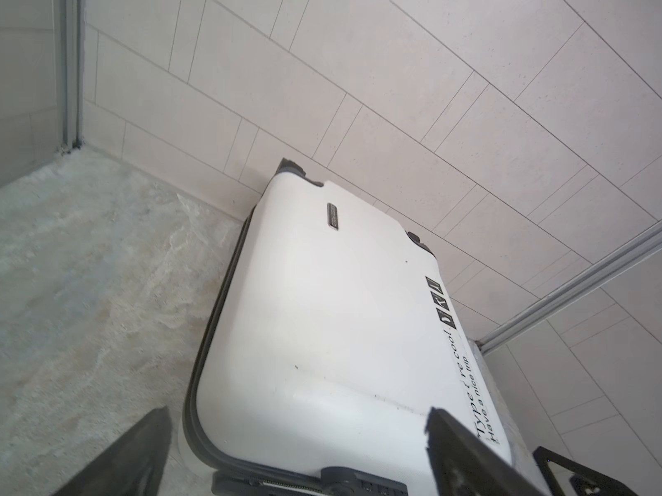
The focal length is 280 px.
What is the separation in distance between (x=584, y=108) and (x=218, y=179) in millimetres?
735

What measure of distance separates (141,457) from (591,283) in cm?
100.7

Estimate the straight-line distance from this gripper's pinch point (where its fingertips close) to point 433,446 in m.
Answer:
0.045

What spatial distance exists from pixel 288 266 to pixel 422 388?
0.162 meters

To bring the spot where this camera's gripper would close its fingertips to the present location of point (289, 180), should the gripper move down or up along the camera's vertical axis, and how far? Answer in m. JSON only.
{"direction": "up", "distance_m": 0.147}

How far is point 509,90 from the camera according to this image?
569 millimetres

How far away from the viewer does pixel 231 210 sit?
67.1 centimetres

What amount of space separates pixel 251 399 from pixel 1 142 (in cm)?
57.0

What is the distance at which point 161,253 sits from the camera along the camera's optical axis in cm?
44.4

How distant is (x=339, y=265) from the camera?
319mm

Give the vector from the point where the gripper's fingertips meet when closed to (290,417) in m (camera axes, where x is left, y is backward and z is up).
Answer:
(0.017, -0.097, -0.055)

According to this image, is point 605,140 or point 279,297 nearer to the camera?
point 279,297

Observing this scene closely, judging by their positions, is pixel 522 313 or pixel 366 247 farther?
pixel 522 313

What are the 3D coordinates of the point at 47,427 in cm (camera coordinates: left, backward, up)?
(27.6, -22.9, -16.3)

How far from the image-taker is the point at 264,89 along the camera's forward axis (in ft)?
1.788

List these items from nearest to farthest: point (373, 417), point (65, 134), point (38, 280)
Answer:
1. point (373, 417)
2. point (38, 280)
3. point (65, 134)

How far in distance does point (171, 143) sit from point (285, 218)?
0.428 metres

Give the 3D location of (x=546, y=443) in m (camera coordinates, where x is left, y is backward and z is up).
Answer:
(-0.524, -0.732, -0.450)

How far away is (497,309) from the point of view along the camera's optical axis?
87.2 centimetres

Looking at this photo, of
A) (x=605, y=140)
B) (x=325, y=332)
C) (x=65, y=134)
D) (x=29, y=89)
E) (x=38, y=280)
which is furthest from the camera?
(x=605, y=140)

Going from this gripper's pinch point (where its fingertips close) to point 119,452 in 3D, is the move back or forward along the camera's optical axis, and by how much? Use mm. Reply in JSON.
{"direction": "back", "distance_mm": 29}

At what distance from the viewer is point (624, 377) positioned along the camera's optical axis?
68.0 cm

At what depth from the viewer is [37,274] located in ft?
1.024

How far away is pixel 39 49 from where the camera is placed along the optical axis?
1.308ft

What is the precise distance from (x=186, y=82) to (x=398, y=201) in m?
0.506

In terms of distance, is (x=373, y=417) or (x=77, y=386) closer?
(x=373, y=417)

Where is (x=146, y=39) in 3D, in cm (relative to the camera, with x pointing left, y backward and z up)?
(33.9, -48.8, 35.7)
